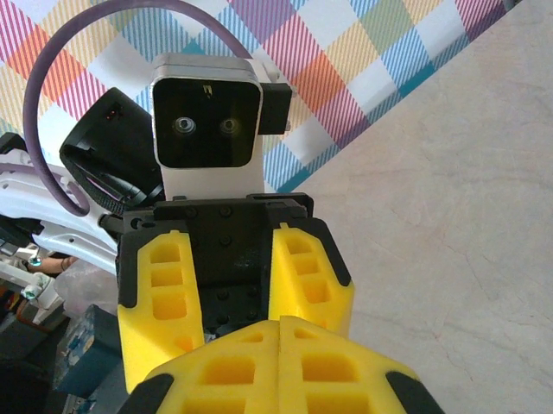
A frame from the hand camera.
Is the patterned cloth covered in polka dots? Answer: No, the cloth has a pattern of multicoloured checks, many of them striped.
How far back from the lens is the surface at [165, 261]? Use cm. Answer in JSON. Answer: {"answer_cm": 13.4}
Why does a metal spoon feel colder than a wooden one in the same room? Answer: Metal conducts heat away from your hand faster than wood does, even though both are at the same temperature.
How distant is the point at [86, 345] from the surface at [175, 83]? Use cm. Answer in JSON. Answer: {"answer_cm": 74.5}
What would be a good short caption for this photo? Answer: Robot grippers above a table
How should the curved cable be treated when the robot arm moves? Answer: Keep it slack and clear of the moving parts so it doesn't get snagged or pulled.
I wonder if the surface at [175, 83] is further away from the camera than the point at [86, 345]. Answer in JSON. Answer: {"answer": false}
